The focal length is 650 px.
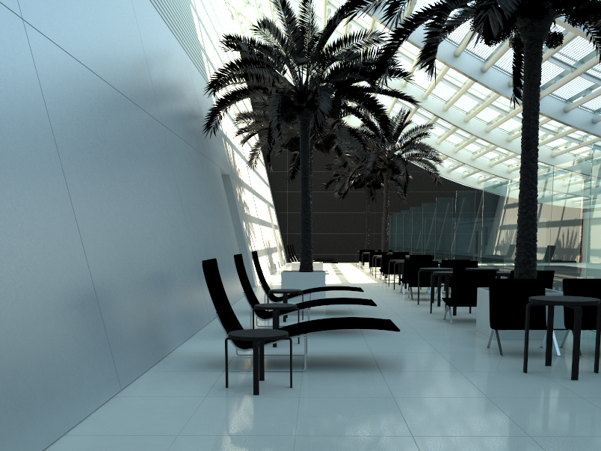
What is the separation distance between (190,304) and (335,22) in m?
7.98

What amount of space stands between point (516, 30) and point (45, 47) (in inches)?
271

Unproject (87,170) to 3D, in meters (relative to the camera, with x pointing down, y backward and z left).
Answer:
(-0.51, -6.52, 2.06)

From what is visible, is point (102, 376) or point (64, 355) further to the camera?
point (102, 376)

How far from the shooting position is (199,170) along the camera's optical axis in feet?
44.7

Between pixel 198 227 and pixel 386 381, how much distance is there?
21.2 ft

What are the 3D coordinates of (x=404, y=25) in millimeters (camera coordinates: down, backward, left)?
(-2955, -10349, -1560)

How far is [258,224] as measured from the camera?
983 inches

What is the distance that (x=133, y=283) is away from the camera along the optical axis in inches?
277

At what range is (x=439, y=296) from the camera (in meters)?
13.3

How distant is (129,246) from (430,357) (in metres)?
3.64

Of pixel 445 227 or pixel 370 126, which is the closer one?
pixel 370 126

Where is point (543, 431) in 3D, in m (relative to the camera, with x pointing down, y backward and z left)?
(1.46, -4.48, -1.75)

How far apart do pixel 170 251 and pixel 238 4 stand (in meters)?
26.7

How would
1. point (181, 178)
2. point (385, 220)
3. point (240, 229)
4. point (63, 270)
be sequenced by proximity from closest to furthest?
1. point (63, 270)
2. point (181, 178)
3. point (240, 229)
4. point (385, 220)

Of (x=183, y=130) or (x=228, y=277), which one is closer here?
(x=183, y=130)

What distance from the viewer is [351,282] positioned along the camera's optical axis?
21136 millimetres

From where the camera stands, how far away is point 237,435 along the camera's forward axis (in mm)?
4411

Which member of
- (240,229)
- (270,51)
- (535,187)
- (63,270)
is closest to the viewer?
(63,270)

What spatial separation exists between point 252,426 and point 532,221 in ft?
20.1

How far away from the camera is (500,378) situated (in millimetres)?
6263

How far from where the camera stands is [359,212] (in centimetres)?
3977

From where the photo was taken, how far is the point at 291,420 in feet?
15.7
